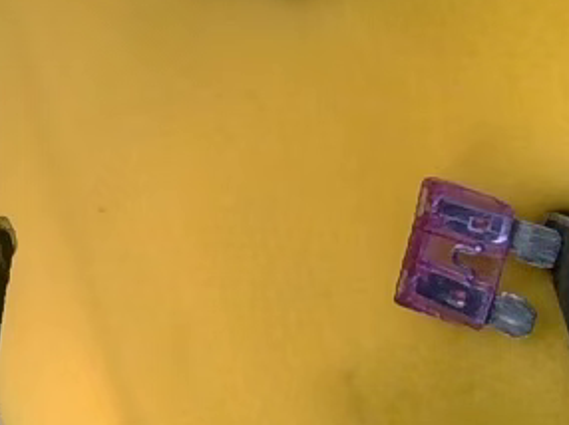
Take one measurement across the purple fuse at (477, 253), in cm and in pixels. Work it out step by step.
True span: about 1.6 cm
Edges: (455, 322), (495, 199)
Span in pixels = sqrt((495 - 455)^2 + (322 - 199)^2) = 129 px
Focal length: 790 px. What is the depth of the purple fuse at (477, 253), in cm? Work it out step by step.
Depth = focal length * true span / span in pixels = 790 * 1.6 / 129 = 9.8 cm
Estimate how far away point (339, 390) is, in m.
0.119
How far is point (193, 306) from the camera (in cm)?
14.2
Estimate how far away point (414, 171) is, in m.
0.111
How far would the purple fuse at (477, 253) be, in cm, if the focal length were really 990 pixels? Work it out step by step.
Depth = focal length * true span / span in pixels = 990 * 1.6 / 129 = 12.3 cm
